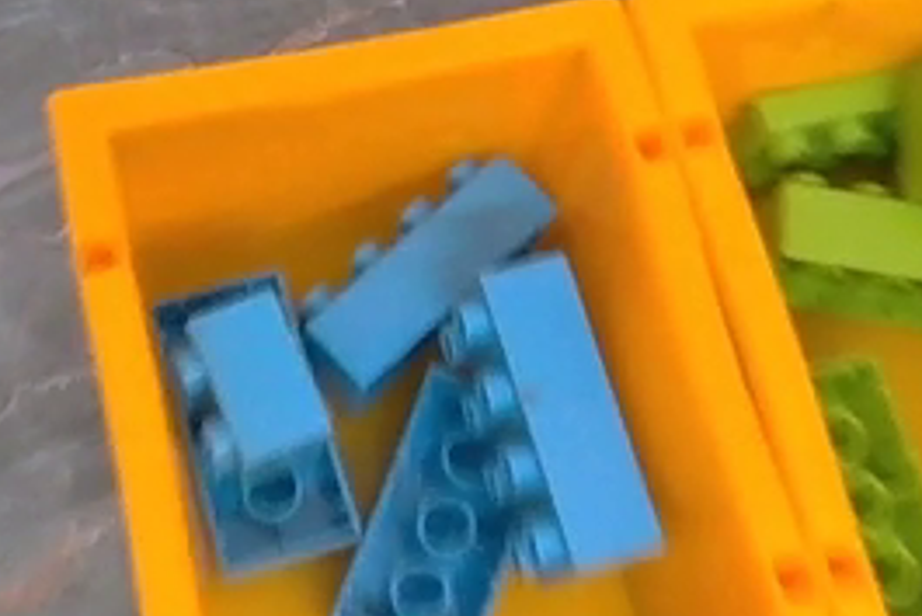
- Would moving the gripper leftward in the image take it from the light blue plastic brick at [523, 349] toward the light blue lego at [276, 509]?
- yes
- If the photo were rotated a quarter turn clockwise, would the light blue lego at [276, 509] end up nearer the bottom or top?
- top
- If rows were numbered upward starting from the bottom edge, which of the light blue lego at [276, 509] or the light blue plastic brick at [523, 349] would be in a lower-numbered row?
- the light blue lego
